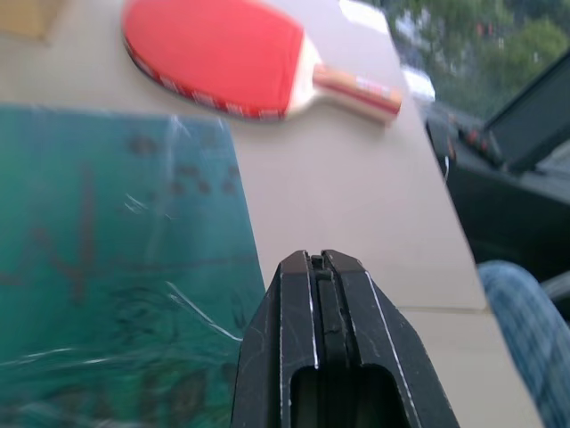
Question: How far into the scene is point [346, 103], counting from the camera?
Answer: 35.0 centimeters.

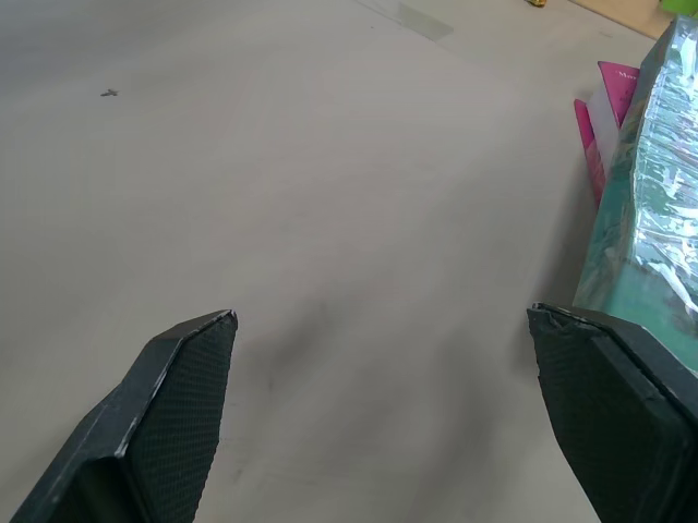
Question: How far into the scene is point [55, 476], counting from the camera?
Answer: 5.5 centimeters.

